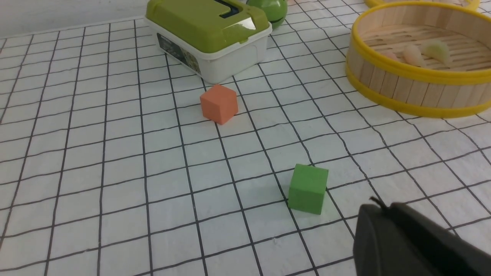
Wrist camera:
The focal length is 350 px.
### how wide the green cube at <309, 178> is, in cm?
Approximately 3.4 cm.

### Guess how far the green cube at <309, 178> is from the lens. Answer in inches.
Depth: 13.7 in.

